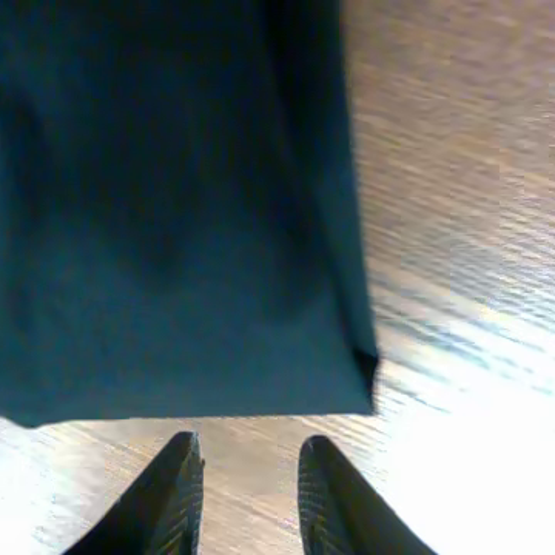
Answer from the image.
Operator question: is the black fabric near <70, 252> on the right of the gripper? No
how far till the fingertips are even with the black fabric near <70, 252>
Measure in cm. Moving straight along its axis, the tool tip reaches the level of the black fabric near <70, 252> after 5.7 cm.
